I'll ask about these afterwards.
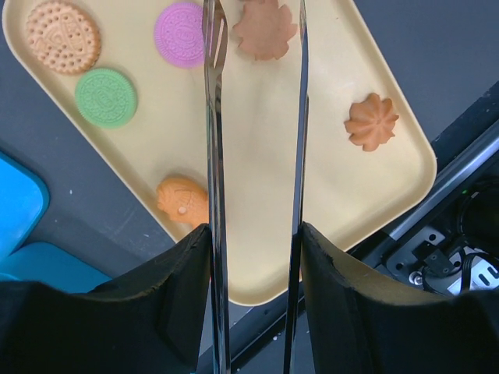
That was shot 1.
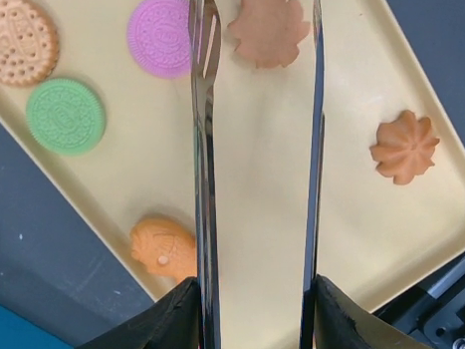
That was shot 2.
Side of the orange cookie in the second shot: left.
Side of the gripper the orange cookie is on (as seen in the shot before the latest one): left
